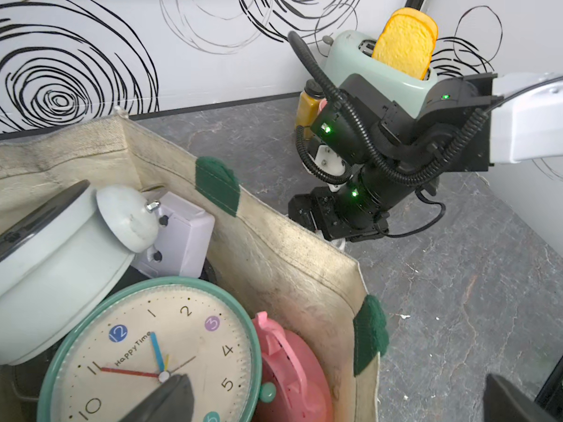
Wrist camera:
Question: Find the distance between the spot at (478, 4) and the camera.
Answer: 634 mm

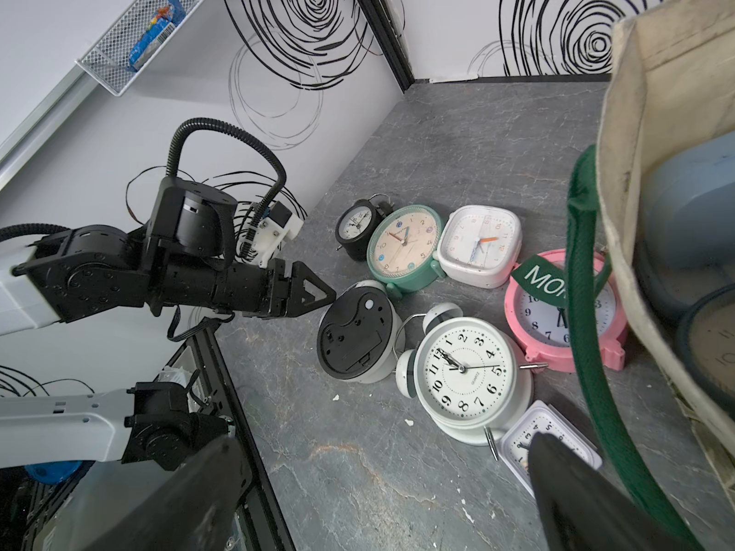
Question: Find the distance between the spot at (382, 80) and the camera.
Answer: 754 mm

